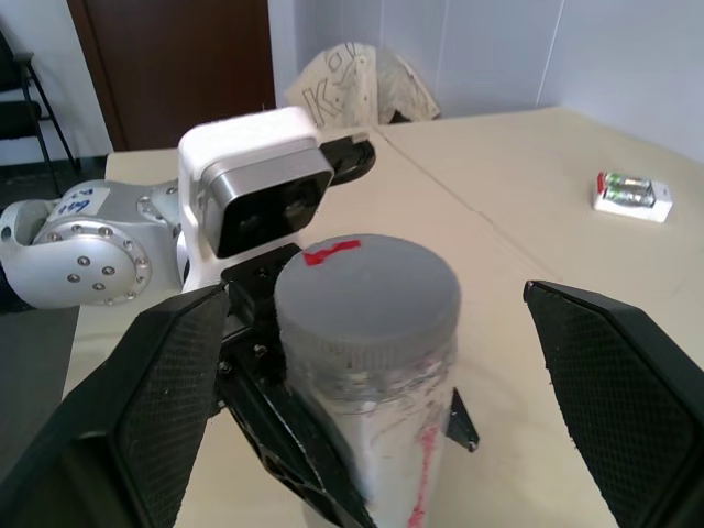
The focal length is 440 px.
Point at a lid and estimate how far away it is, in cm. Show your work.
Location: (366, 287)
Opposite edges: (275, 302), (459, 302)
Size in pixels = 459 - 275 = 184 px
Real size ~ 4.6 cm
Distance = focal length * real size / size in pixels = 440 * 4.6 / 184 = 11.0 cm
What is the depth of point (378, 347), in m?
0.10
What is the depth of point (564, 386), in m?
0.09
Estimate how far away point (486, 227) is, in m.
0.46
